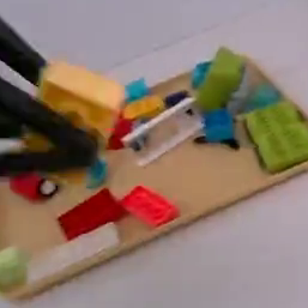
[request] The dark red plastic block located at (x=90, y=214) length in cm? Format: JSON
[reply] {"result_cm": 6.4}
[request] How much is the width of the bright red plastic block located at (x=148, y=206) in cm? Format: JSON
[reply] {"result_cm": 3.6}
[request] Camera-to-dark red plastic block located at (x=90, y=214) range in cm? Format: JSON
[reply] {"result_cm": 49.2}
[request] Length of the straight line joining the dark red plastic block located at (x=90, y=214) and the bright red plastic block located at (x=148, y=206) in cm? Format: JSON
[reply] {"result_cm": 6.1}
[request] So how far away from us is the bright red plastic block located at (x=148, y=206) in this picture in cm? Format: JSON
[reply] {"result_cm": 49.1}
